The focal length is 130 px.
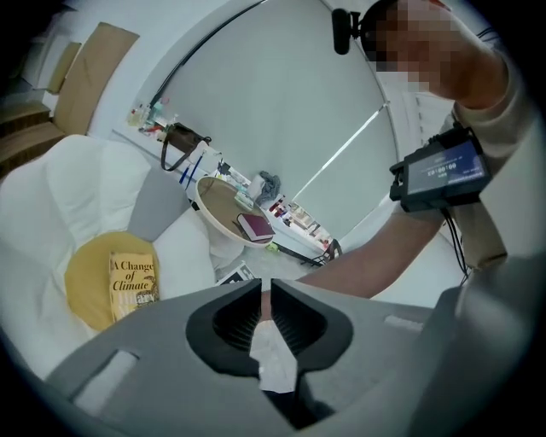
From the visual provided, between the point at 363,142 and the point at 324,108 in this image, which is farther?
the point at 363,142

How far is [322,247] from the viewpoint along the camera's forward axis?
6.999ft

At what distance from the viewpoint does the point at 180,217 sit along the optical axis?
548 millimetres

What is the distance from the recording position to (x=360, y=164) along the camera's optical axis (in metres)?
1.537

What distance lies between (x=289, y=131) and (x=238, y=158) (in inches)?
22.25

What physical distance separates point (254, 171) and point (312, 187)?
2.477 feet

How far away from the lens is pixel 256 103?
3.003ft

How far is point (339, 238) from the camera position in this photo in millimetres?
2492

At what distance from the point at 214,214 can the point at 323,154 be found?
4.445 feet

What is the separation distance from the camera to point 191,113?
0.818 m

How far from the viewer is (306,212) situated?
5.848ft

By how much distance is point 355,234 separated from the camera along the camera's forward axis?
8.007 feet

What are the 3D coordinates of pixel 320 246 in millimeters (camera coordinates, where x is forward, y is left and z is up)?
(2110, -829, -508)

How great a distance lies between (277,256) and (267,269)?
356 millimetres

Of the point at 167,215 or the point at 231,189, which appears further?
the point at 231,189

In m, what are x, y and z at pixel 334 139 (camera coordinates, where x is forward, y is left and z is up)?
(1.263, -0.718, 0.887)

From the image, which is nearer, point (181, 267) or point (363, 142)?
point (181, 267)

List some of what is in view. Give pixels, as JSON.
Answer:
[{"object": "book", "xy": [131, 282]}]
